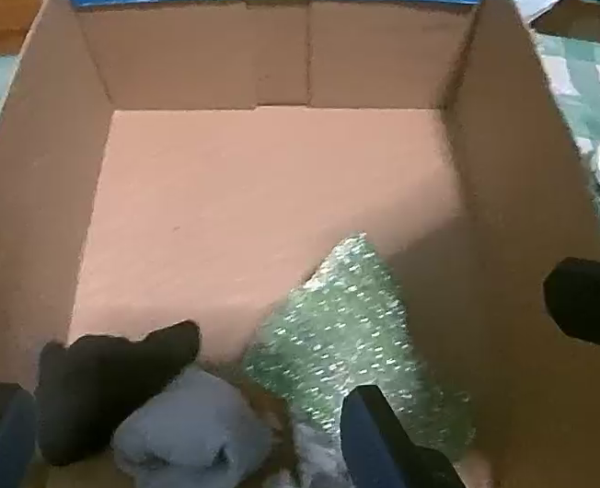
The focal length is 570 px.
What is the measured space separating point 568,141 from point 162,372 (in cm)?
19.4

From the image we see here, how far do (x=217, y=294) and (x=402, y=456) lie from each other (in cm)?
20.5

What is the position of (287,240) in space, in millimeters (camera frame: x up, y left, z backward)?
(2, 7, -301)

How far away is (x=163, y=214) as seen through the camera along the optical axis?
1.004 feet

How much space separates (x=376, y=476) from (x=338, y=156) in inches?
9.85

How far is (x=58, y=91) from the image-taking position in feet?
0.836

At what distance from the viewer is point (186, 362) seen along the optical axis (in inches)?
9.84

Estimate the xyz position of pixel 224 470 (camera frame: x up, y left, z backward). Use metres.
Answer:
(-0.088, 0.027, -0.206)

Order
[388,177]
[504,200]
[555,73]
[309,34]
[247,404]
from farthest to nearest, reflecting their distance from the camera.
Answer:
[555,73] → [388,177] → [309,34] → [504,200] → [247,404]

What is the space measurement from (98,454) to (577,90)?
378mm

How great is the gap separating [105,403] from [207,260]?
0.101m

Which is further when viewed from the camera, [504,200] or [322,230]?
[322,230]

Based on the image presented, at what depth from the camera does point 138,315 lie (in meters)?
0.278

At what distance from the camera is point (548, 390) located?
20.9 centimetres

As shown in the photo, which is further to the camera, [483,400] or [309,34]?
[309,34]

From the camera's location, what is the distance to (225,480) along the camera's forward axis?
20.6 centimetres

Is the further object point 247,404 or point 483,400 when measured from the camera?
point 483,400

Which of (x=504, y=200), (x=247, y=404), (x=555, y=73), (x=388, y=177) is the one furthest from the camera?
(x=555, y=73)

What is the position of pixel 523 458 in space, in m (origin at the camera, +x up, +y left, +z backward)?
(-0.092, -0.102, -0.223)

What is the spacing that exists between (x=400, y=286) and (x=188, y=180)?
13.3 cm

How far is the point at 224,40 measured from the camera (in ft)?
0.954

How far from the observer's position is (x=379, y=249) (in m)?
0.300

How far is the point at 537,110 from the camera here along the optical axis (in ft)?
0.723
